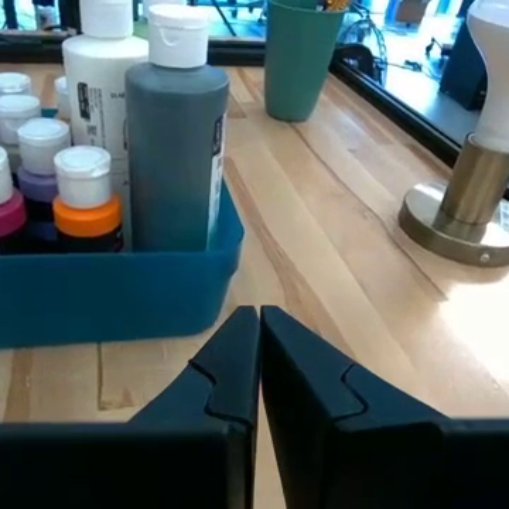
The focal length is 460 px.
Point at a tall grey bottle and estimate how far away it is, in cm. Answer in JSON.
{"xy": [177, 89], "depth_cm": 20.3}
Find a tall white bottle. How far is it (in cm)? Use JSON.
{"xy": [102, 51], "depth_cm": 23.3}
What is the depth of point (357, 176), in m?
0.45
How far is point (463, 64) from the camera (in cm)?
345.4
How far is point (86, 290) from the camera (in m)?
0.23
